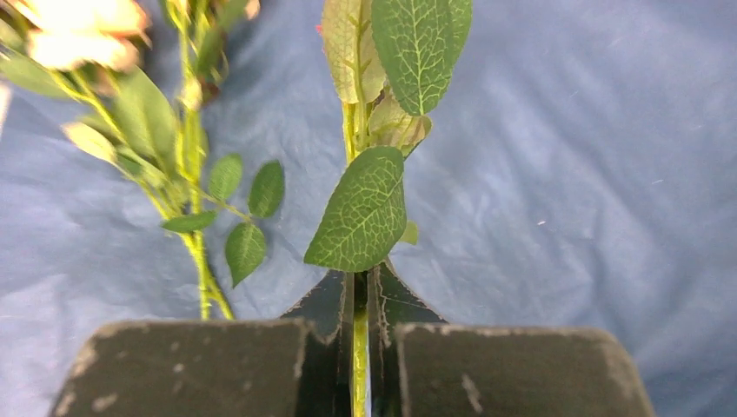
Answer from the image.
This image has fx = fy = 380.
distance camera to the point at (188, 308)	26.0 cm.
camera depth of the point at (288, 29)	27.9 cm.
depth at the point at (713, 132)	26.4 cm.
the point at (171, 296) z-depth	26.0 cm.
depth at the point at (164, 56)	27.7 cm.
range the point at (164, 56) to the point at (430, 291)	26.0 cm.
